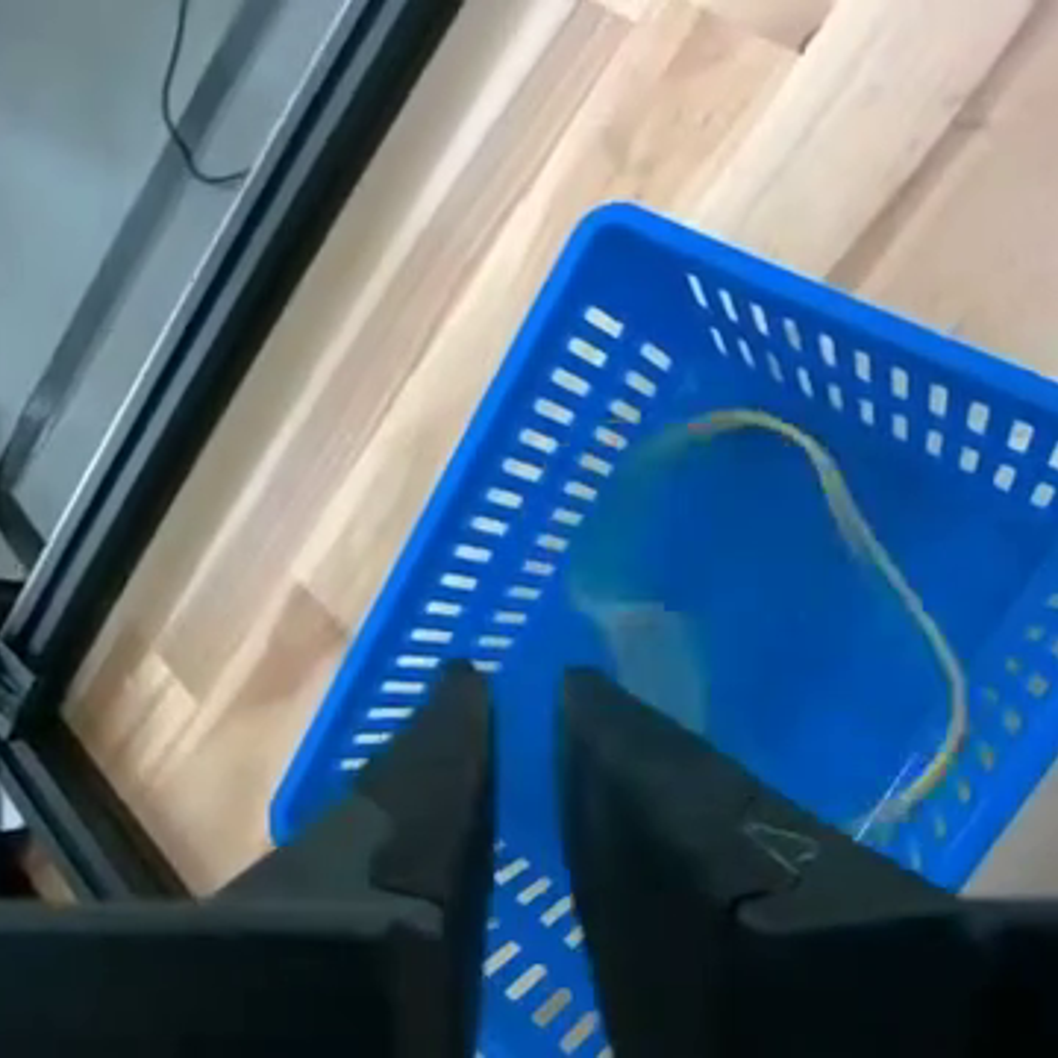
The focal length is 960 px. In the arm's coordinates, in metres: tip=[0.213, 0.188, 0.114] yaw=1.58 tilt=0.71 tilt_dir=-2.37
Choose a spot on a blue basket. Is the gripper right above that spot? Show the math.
Blue basket: at (1038, 498)
Where the gripper would land: (764, 690)
Gap right in the picture ≈ 0.055 m
Gap up in the picture ≈ 0.035 m
Picture right, in the arm's axes = (cos(yaw), sin(yaw)) = (cos(1.58), sin(1.58)) = (-0.009, 1.000)
Picture up, in the arm's axes = (-sin(yaw), cos(yaw)) = (-1.000, -0.009)
Move = gap right × picture right + gap up × picture up = 0.055 × (-0.009, 1.000) + 0.035 × (-1.000, -0.009) = (-0.035, 0.055) m
Goal = tip + move = (0.213, 0.188) + (-0.035, 0.055) = (0.178, 0.243) m
Distance to move = √((-0.035)² + 0.055²) = 0.065 m
Lined up (within 0.02 m)? 0.065 ≥ 0.02, so no
